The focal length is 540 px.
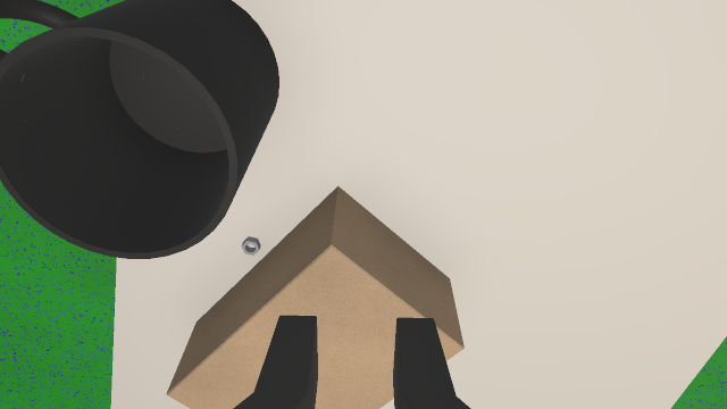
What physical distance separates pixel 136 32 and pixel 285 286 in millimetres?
139

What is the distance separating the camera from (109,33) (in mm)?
172

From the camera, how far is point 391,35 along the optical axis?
10.64 inches

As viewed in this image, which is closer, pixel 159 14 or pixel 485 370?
pixel 159 14

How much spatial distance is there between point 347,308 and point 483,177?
0.107 m

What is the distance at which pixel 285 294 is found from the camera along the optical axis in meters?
0.271

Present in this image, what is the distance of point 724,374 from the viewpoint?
0.380 meters

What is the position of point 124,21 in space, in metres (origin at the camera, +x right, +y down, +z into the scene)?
(-0.081, -0.062, 0.184)

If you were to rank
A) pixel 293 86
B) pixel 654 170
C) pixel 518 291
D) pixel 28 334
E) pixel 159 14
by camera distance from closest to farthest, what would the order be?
pixel 159 14, pixel 293 86, pixel 654 170, pixel 518 291, pixel 28 334

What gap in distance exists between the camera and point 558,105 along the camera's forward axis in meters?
0.286

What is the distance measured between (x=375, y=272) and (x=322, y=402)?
9.2cm

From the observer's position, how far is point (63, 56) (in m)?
0.220

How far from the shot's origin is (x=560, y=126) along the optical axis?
0.292 metres

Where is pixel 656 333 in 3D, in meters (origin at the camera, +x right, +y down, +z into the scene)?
(0.196, 0.086, 0.362)

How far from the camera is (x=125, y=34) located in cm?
17.2

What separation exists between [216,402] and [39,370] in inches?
6.57

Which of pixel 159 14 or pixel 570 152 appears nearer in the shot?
pixel 159 14
